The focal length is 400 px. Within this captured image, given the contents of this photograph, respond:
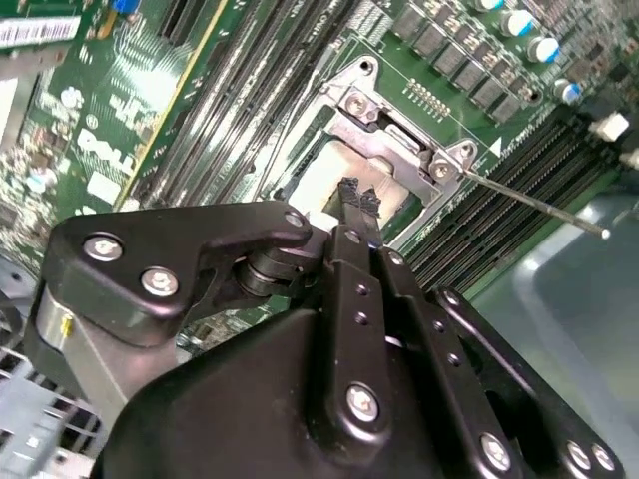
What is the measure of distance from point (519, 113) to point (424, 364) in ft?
0.416

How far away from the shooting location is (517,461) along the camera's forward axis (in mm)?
66

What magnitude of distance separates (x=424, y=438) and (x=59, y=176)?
0.637 ft

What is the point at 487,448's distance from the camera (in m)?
0.064

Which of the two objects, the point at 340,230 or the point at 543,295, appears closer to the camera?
the point at 340,230

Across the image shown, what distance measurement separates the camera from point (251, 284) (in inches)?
4.25

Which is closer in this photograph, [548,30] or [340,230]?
[340,230]

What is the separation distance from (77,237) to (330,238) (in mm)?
68

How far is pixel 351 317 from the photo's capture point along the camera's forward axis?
3.21 inches

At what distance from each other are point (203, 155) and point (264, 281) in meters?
0.089

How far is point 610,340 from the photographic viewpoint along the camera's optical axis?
145mm

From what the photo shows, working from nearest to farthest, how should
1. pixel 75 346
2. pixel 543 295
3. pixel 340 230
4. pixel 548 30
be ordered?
pixel 75 346, pixel 340 230, pixel 548 30, pixel 543 295

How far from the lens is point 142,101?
167 mm

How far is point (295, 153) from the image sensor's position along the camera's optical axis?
17.3 centimetres

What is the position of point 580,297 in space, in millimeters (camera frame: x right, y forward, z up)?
(110, 165, -25)

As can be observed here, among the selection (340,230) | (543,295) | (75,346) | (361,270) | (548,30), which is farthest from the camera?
(543,295)

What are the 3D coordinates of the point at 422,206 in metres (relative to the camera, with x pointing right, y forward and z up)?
(0.048, 0.181, 0.014)

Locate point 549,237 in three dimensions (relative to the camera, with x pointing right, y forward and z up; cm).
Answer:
(11.2, 19.0, 0.0)

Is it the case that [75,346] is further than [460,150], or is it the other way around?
[460,150]

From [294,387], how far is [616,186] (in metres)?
0.179

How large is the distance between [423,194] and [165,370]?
0.135 m

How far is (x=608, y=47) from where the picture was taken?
5.85 inches

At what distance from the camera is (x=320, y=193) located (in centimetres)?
17.6
